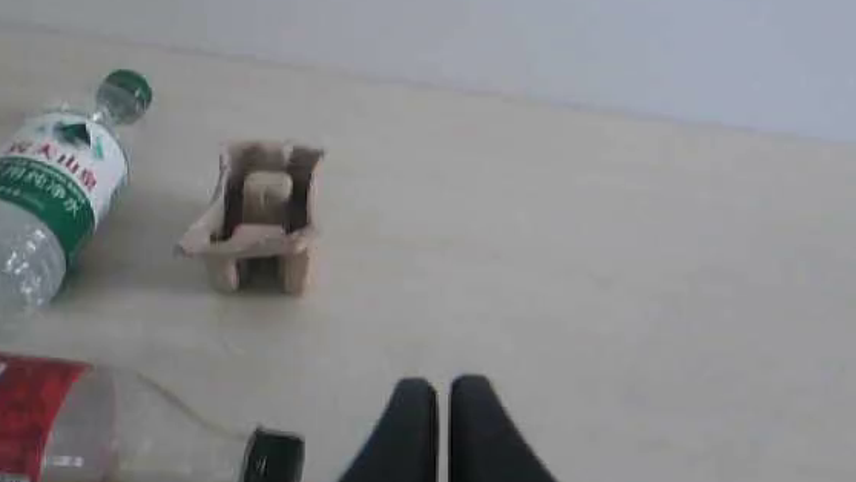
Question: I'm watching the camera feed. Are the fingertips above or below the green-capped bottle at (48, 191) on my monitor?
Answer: below

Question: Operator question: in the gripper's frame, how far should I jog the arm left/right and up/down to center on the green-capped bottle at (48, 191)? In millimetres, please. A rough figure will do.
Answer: 196 to the left, 43 down

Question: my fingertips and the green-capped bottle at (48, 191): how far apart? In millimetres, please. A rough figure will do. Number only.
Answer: 330

